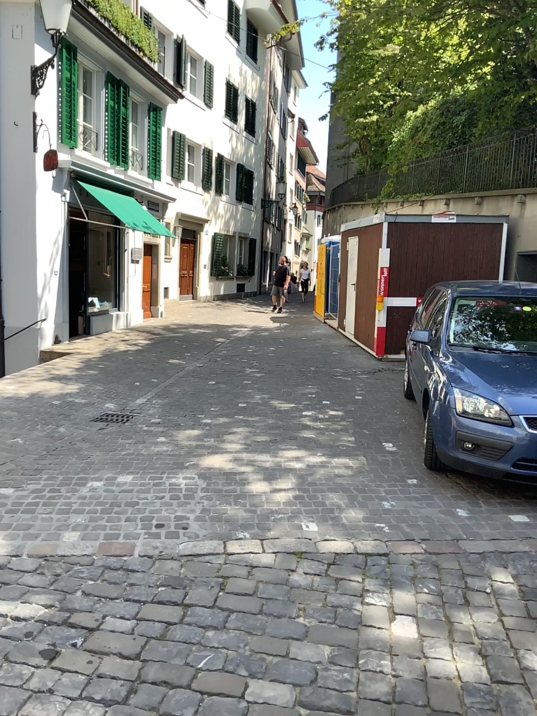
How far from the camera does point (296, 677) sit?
90.7 inches

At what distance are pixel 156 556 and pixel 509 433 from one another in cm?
236

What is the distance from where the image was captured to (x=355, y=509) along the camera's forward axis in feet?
12.9

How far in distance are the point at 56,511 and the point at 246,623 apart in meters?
1.64

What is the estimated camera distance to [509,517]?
387cm

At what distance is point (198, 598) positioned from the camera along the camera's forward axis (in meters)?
2.82

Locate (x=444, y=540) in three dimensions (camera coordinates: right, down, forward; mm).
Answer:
(1048, 1101, 3562)

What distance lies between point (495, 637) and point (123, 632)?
161cm

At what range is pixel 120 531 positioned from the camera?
348cm

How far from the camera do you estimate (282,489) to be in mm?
4203

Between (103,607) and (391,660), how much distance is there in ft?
4.25

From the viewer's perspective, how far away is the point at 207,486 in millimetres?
4191

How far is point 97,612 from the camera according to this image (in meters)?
2.68

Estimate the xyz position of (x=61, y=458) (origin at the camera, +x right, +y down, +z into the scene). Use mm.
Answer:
(-1605, 793, 4590)

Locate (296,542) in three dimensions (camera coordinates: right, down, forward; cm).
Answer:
(16, 108, 345)

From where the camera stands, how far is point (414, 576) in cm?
312
